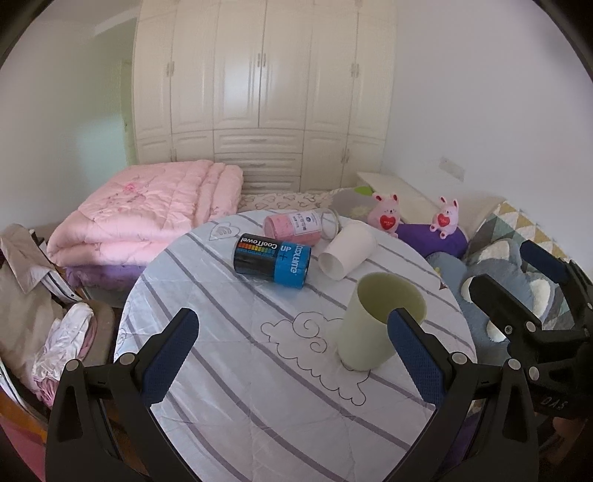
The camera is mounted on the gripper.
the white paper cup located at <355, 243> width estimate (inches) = 2.4
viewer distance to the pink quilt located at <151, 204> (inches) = 34.9
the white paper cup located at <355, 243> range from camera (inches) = 14.0
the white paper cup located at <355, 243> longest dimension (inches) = 4.3
